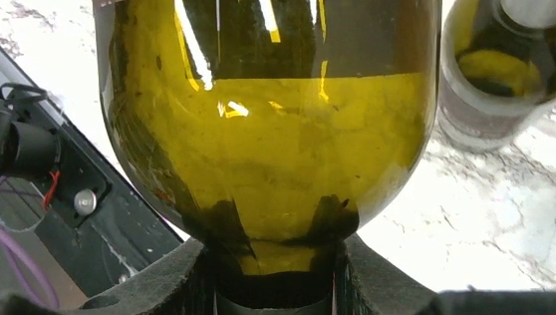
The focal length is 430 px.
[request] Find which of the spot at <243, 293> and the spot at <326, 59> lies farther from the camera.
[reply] the spot at <243, 293>
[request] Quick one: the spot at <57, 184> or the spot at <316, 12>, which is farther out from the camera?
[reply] the spot at <57, 184>
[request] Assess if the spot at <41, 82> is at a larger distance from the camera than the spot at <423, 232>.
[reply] yes
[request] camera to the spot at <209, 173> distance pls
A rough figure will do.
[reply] approx. 76 mm
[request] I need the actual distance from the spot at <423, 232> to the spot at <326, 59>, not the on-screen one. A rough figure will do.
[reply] approx. 345 mm
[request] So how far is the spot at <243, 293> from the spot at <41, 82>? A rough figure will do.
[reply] approx. 553 mm
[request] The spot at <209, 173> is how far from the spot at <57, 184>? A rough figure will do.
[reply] approx. 508 mm
